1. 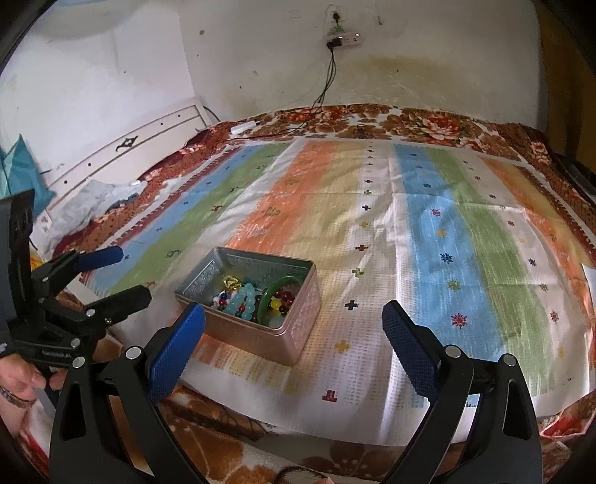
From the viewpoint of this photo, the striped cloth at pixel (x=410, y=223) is 0.364 metres away.
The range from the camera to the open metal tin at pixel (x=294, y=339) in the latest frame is 0.200 metres.
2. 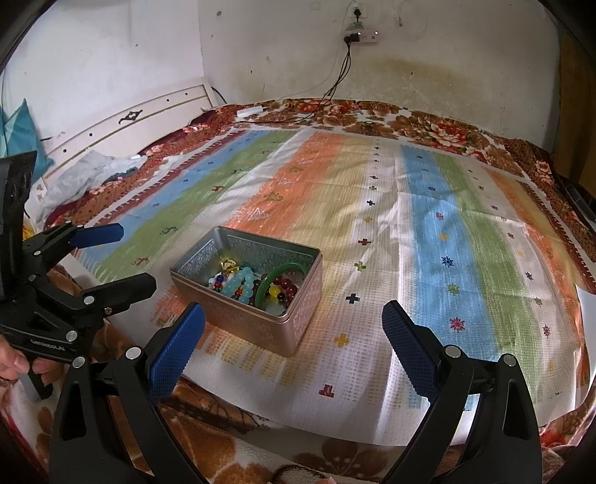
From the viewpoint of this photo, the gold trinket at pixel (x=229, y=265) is 0.295 metres away.
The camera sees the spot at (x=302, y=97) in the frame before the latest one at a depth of 1.027 metres.
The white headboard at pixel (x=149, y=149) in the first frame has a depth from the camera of 0.927 metres.
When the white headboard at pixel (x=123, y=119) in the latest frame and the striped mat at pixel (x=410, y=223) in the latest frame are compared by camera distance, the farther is the white headboard.
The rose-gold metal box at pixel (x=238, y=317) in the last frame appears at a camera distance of 0.189 metres.
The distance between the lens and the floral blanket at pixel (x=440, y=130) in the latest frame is 0.755 metres.
